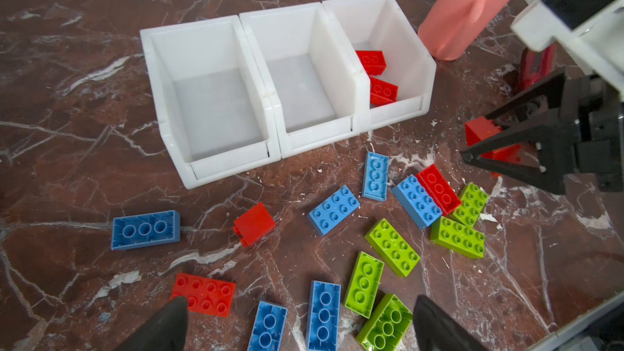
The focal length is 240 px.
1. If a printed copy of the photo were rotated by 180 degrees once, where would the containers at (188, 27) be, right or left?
Right
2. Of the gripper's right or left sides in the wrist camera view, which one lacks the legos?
Left
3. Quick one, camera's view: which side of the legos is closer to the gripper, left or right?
Left
